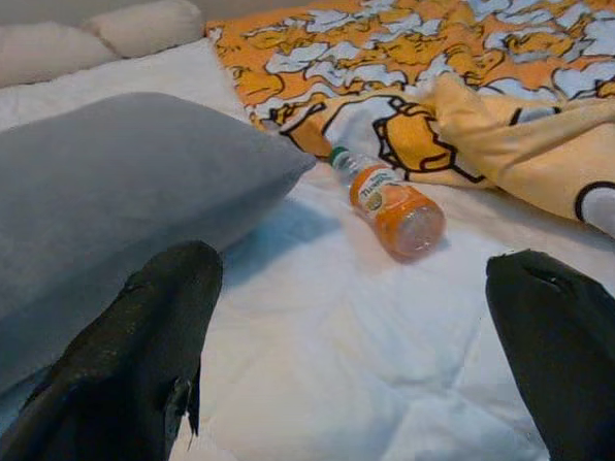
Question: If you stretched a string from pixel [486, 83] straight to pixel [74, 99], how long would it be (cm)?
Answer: I'd say 82.3 centimetres.

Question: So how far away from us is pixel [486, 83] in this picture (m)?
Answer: 0.642 metres.

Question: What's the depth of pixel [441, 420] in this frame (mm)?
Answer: The camera is 317 millimetres from pixel [441, 420].

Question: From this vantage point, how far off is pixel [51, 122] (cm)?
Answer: Estimated at 39.8 centimetres.

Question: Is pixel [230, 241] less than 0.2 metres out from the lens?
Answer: Nope

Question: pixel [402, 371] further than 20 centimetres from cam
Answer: Yep

